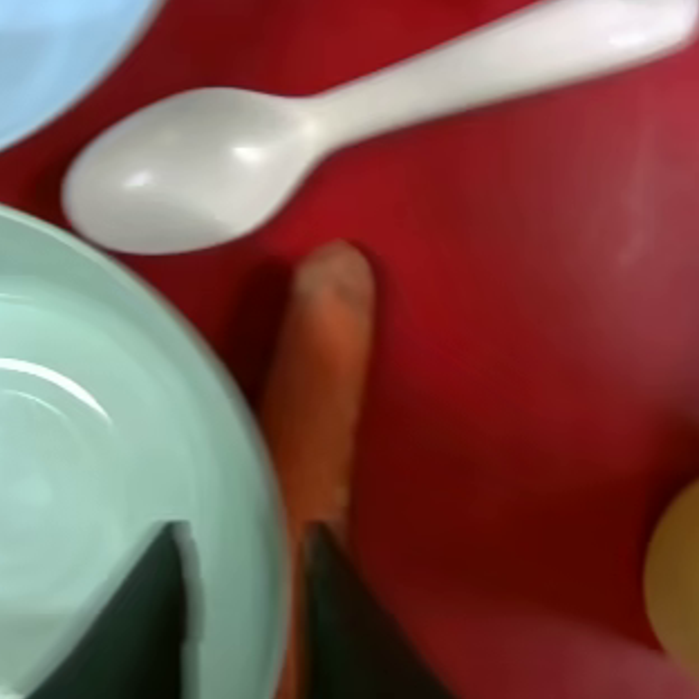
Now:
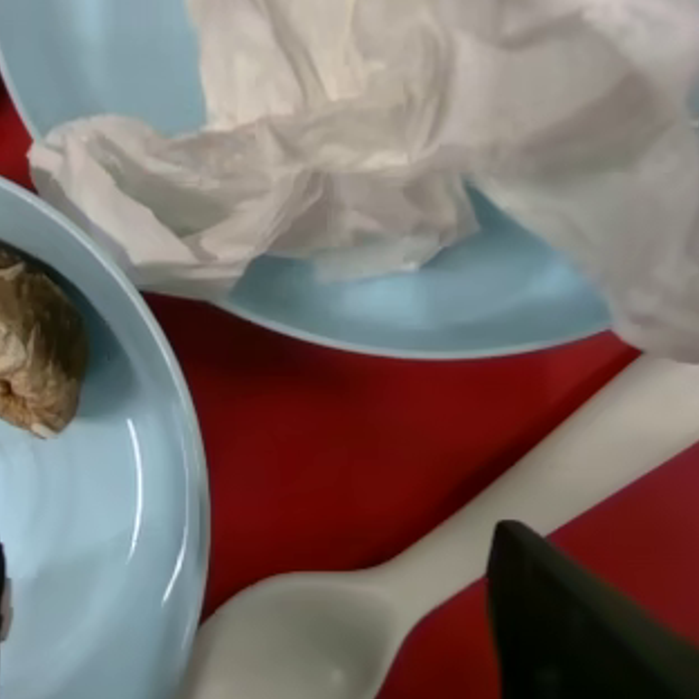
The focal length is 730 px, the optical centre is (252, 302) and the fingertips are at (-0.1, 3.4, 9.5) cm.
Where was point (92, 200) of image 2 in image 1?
out of view
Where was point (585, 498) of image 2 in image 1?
[496, 87]
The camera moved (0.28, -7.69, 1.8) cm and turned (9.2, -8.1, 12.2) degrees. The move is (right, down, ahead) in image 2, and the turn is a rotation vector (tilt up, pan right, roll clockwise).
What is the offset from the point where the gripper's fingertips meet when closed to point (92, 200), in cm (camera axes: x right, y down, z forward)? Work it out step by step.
In image 1: out of view, so can't triangulate
Depth ~ 12.0 cm
Right of the camera = (x - centre x) * depth / focal length = (92 - 252) * 12.0 / 730 = -2.6 cm
Down from the camera = (y - centre y) * depth / focal length = (200 - 302) * 12.0 / 730 = -1.7 cm
From the fingertips = (right, down, depth) - fingertips = (-2.6, -1.7, 12.0) - (-0.1, 3.4, 9.5) = (-2.5, -5.1, 2.5) cm
Is that point where the fingertips would close? no
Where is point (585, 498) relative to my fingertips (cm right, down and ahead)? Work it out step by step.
In image 1: (496, 87)
Lens distortion: small
With the camera's turn undone = (496, 87) rotated by (-9.2, 8.1, -12.2) degrees = (563, 143)
Disparity in y = 143 - 498 = -355 px
Pixels from centre = 143 - 302 = -159 px
Depth = (focal length * move down - pixels from centre * move ahead) / disparity = (730 * (-7.69) - (-159) * 1.8) / (-355) = (-5613.7 - (-286.2)) / (-355) = -5327.5 / (-355) = 15.0 cm
Right of the camera = (x - centre x) * depth / focal length = (585 - 252) * 15.0 / 730 = 6.8 cm
Down from the camera = (y - centre y) * depth / focal length = (498 - 302) * 15.0 / 730 = 4.0 cm
From the fingertips = (right, down, depth) - fingertips = (6.8, 4.0, 15.0) - (-0.1, 3.4, 9.5) = (6.9, 0.6, 5.5) cm
Is that point where the fingertips would close? no
